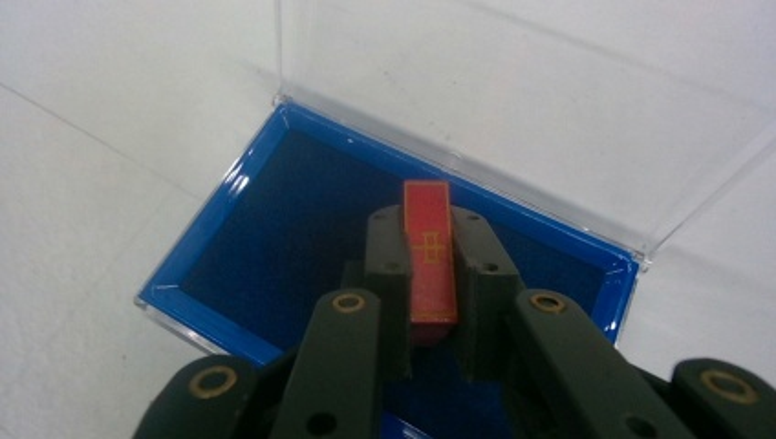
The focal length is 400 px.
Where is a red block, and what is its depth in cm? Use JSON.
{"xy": [427, 262], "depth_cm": 9.1}
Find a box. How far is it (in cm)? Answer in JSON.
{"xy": [275, 238], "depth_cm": 12.8}
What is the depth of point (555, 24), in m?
0.180
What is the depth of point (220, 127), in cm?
16.3
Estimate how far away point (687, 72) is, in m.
0.170
